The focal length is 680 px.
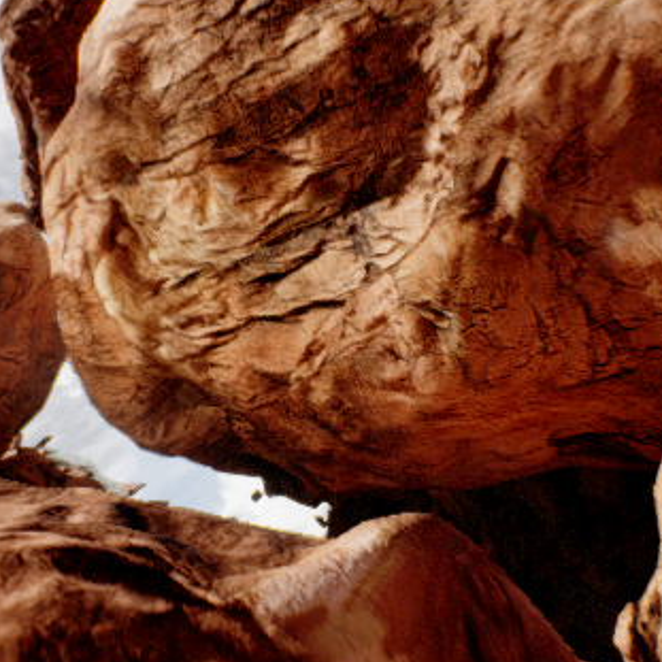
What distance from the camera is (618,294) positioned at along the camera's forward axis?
19.7 metres

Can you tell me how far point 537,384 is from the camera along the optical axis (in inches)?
784

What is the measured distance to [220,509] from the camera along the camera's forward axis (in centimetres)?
4943

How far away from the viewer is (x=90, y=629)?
3.67 meters

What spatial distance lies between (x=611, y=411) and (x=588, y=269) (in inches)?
164

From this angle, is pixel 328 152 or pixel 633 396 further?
pixel 328 152

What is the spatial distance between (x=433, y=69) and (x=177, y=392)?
1420 cm

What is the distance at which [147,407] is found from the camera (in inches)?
995

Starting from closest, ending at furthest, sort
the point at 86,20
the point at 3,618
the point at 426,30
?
the point at 3,618 < the point at 426,30 < the point at 86,20

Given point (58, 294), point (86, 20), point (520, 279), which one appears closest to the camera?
point (520, 279)

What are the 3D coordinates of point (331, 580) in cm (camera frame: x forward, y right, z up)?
(475, -2, -174)

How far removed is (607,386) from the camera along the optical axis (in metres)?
20.1

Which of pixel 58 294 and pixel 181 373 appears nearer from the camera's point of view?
pixel 181 373

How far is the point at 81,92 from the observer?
26.8m

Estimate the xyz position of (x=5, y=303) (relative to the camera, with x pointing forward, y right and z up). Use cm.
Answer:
(3987, -2013, 171)

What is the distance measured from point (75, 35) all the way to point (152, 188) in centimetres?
2566

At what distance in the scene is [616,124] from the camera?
62.7 feet

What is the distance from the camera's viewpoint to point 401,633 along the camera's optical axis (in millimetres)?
4752

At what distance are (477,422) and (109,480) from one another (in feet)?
156

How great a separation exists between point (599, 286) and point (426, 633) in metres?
16.5

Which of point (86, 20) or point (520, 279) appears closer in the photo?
point (520, 279)

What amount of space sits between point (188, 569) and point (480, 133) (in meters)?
17.9

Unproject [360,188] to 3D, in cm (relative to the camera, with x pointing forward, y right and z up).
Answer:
(2172, 82, 446)
